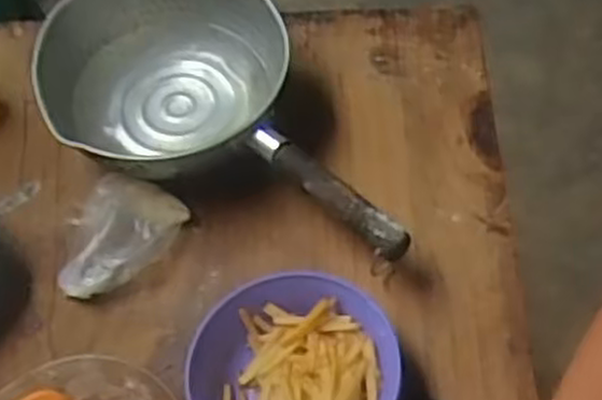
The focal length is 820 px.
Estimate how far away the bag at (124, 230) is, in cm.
66.5
